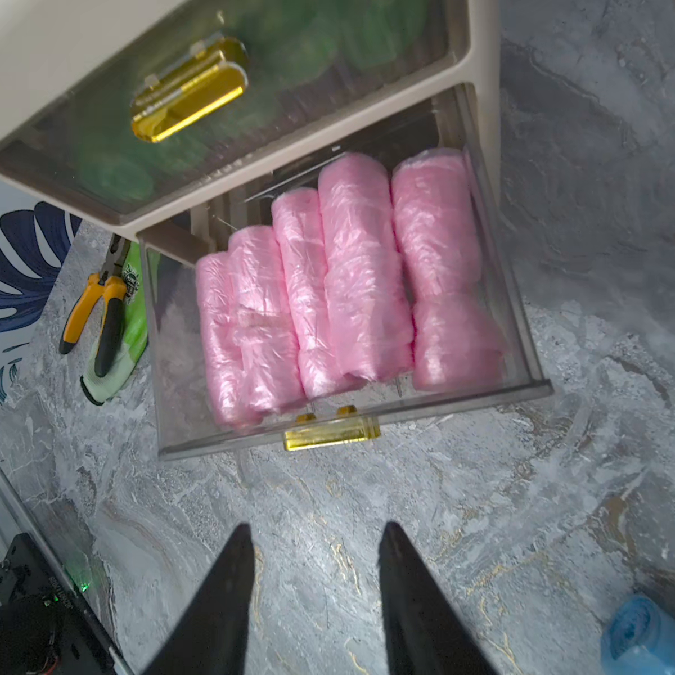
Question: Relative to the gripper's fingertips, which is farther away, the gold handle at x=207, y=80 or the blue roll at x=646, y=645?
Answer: the blue roll

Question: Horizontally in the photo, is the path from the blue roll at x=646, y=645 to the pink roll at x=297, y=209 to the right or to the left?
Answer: left

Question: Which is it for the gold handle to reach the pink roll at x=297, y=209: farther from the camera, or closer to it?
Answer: farther

